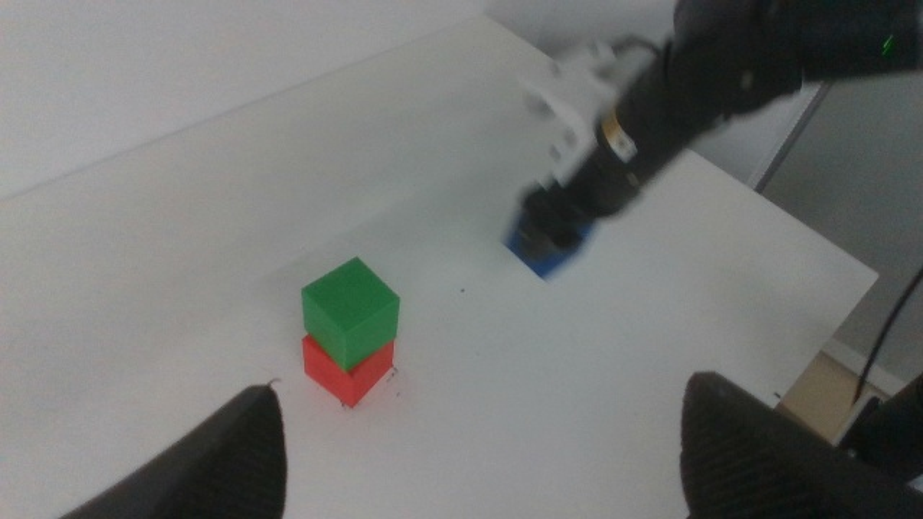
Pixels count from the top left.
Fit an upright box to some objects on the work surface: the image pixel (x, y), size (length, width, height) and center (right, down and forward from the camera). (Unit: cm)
- red cube: [349, 387], [6.7, 3.3, 6.2], [-8.7, 9.1, 50.3] cm

